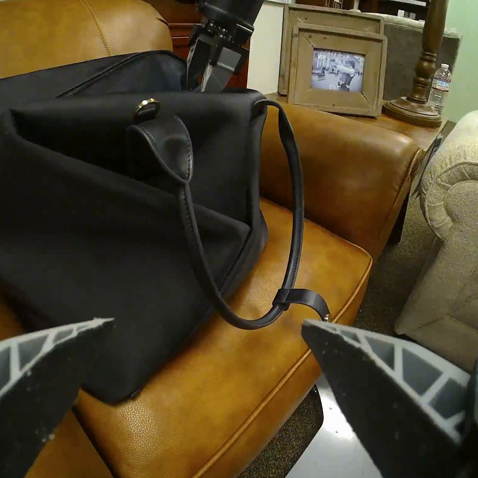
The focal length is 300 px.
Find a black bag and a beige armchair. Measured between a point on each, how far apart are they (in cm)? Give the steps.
Black bag: pixel (82, 196), depth: about 21.7 cm
Beige armchair: pixel (476, 302), depth: about 66.4 cm
Gap across the image: about 80.1 cm
Depth gap = 66.4 - 21.7 = 44.7 cm
Distance = sqrt(gap across the image^2 + depth gap^2) = sqrt(80.1^2 + 44.7^2) = 91.7 cm
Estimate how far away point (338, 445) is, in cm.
61.5
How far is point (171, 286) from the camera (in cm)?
28.8
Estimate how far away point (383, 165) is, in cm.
52.2
